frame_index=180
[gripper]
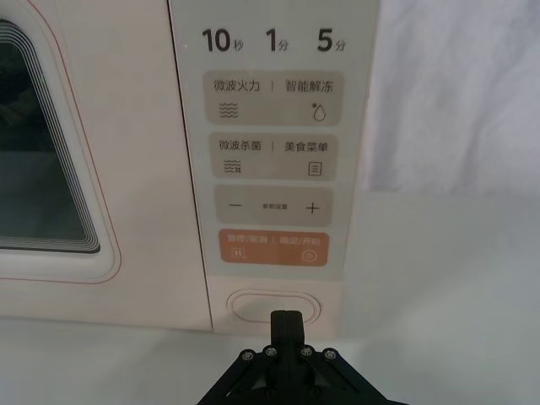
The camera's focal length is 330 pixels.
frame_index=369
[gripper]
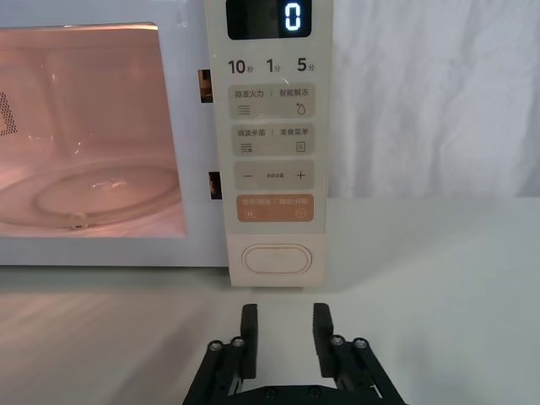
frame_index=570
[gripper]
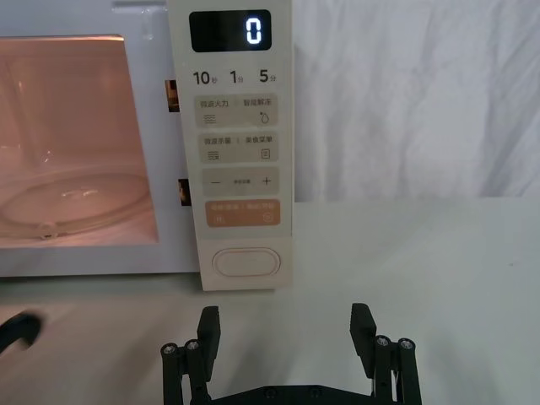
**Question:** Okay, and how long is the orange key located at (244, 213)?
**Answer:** 5.8 centimeters

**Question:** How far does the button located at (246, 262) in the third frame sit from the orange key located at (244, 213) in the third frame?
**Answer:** 4.5 centimeters

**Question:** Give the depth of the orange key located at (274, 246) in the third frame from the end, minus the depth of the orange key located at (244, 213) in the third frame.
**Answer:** -8.4 centimeters

